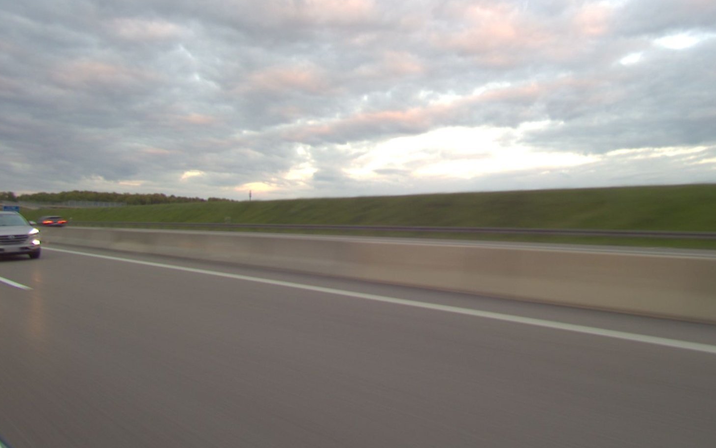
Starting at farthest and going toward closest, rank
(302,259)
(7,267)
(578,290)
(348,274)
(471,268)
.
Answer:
(7,267) > (302,259) > (348,274) > (471,268) > (578,290)

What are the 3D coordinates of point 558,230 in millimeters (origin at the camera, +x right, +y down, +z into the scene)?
(10651, 352, 25415)

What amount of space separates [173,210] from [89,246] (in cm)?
5245

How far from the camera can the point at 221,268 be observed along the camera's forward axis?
1352 cm

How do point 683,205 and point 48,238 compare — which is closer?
point 683,205

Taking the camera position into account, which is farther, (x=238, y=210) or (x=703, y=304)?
(x=238, y=210)

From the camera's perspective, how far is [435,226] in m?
36.2

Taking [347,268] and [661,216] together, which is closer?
[347,268]

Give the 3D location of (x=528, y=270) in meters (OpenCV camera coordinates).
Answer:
(2.80, 0.74, 7.92)

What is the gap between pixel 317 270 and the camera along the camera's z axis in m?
11.5

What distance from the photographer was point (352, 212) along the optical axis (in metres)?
44.7

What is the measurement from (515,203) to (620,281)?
28.0 metres

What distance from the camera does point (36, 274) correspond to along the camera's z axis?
1305 cm

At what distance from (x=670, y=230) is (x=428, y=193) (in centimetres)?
1970

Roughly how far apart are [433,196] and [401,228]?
326 inches

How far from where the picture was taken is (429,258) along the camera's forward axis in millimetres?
9405

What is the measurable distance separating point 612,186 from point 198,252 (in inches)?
1038

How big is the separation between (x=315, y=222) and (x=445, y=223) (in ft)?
48.7

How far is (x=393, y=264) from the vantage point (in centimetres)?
1002

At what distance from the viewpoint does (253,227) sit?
151 ft

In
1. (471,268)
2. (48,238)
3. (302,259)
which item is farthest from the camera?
(48,238)

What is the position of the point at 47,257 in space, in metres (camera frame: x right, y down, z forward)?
(-11.18, 1.16, 18.57)

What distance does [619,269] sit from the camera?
22.6 ft
